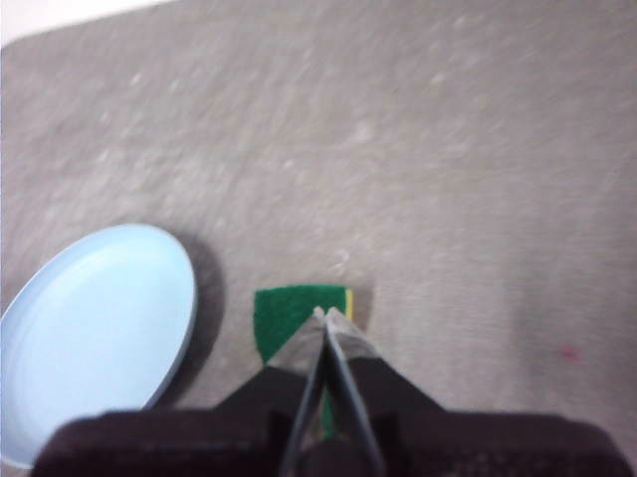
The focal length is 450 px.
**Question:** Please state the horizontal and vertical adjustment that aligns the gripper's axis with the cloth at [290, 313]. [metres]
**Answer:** Left by 0.024 m, then down by 0.083 m.

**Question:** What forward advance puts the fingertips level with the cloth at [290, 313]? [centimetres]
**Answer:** ~14.5 cm.

